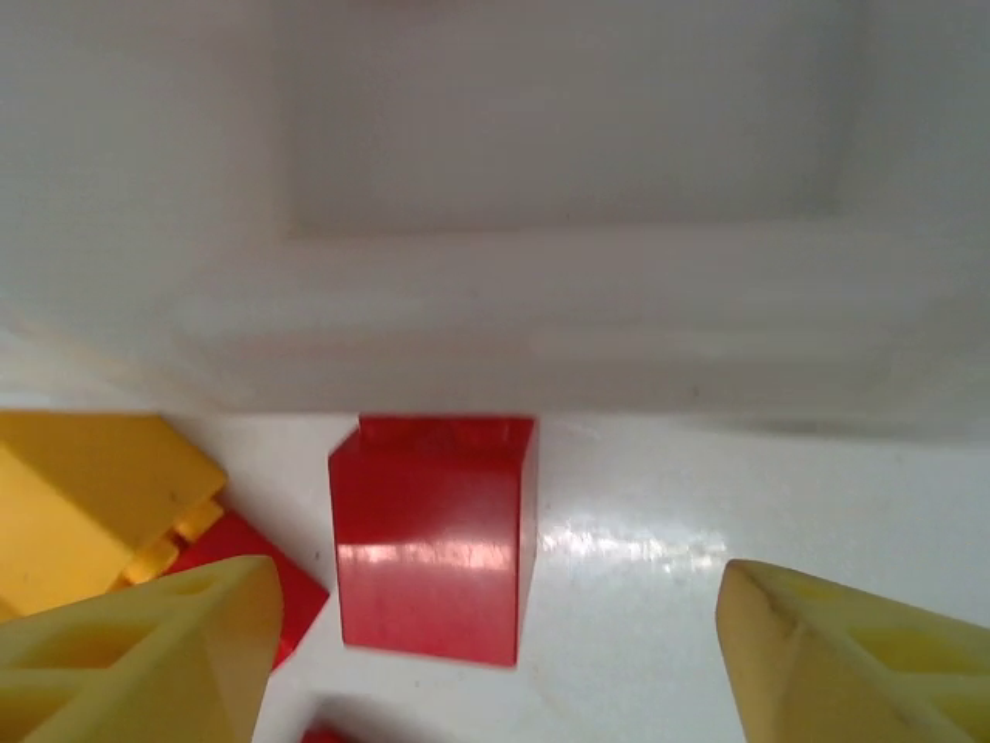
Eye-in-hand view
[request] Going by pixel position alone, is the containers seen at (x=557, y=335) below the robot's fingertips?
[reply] no
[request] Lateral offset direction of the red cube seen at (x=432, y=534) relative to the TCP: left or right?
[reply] left
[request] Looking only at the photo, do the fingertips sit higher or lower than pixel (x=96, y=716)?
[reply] higher
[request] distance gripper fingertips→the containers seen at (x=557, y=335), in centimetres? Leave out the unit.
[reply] 4.4
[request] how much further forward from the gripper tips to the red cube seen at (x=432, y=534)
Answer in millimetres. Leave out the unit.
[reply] 7
